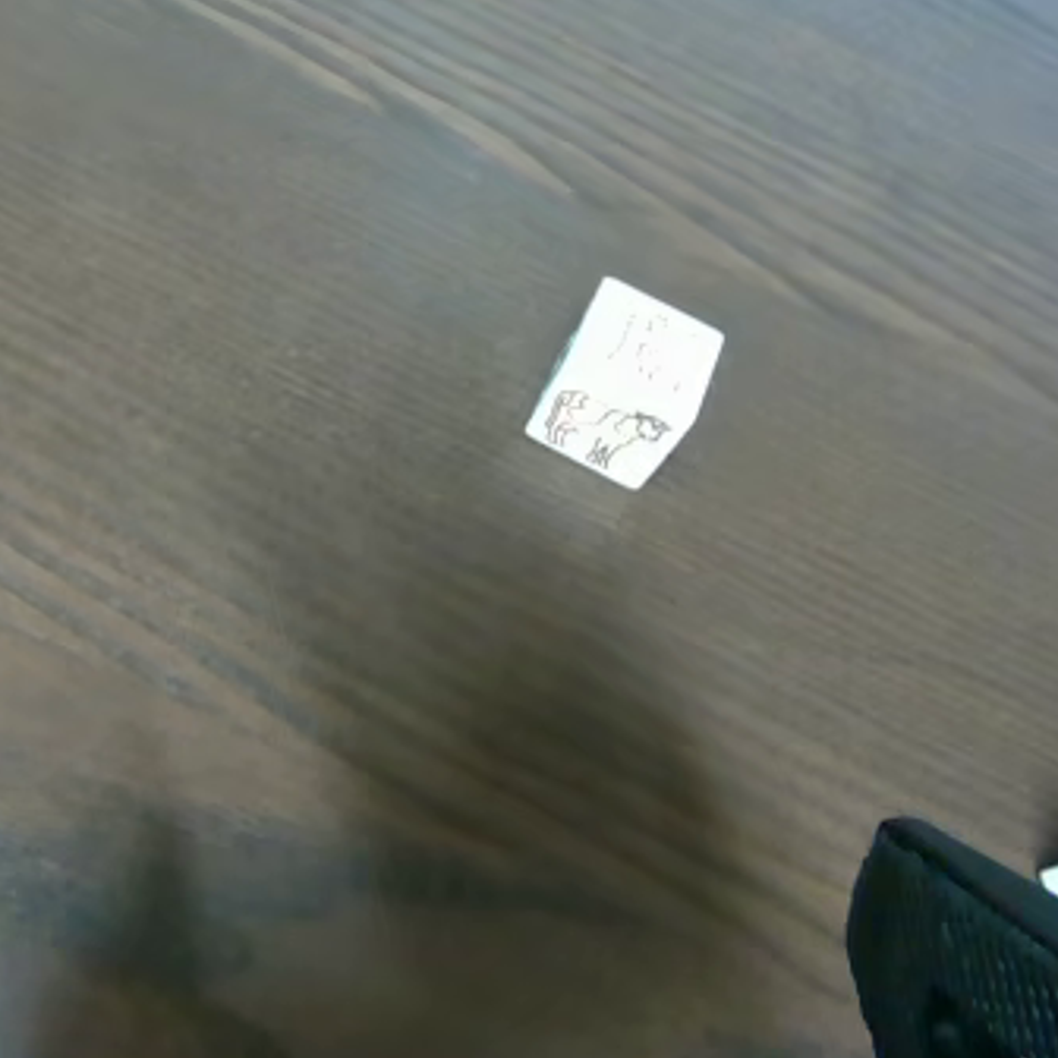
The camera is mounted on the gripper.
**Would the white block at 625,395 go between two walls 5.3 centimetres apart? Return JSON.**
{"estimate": true}

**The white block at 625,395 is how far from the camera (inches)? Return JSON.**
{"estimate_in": 9}

